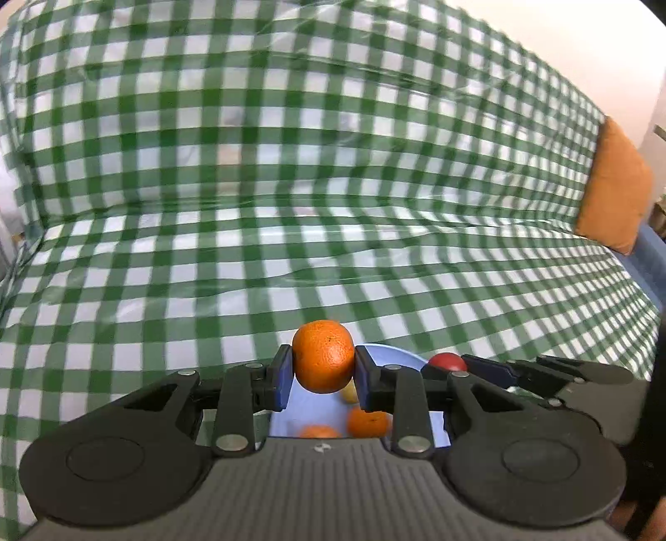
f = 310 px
[INFO] point column 371, row 146 depth (from camera) (cm): 48.4
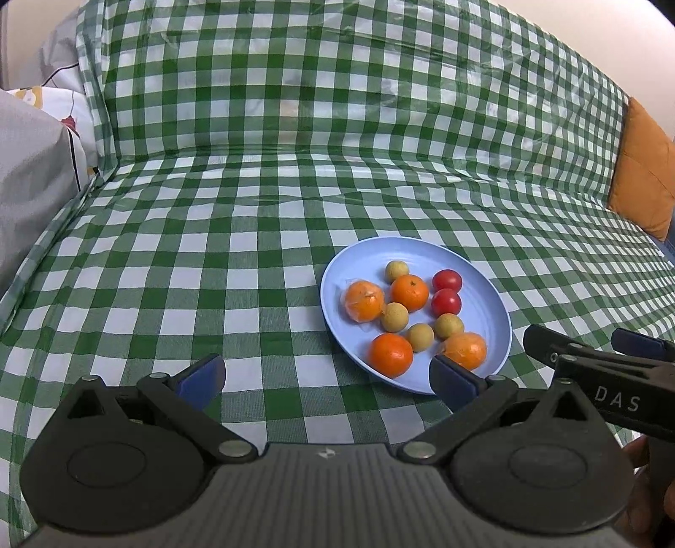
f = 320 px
[INFO] point column 101, row 235 depth (from camera) (cm): 33.0
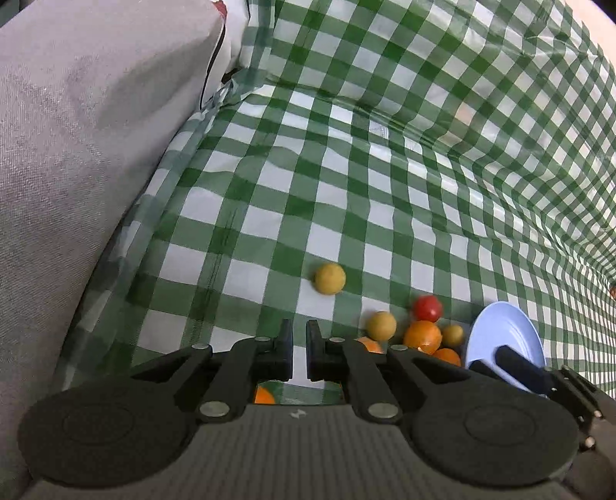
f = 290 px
[INFO] point column 513, row 170 depth (from camera) (cm): 42.7
